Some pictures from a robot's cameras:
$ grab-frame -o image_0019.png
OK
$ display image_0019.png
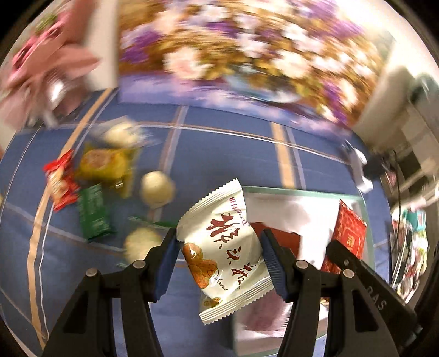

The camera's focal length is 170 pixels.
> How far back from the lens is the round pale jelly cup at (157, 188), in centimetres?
~20.0 centimeters
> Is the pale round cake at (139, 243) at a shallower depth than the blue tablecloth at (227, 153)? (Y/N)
Y
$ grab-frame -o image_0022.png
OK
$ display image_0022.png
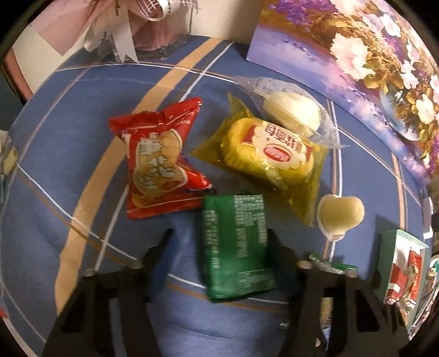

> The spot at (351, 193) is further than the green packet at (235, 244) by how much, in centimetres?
~5.2 centimeters
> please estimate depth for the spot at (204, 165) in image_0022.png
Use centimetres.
~14.2 centimeters
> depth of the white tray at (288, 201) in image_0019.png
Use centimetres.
~25.4 centimeters
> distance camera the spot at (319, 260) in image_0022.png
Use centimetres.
~12.3 centimeters
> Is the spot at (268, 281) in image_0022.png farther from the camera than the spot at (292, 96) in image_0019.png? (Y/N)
N
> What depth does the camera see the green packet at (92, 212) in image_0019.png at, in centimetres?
~17.3 centimeters
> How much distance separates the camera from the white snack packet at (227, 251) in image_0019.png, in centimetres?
~9.7 centimeters
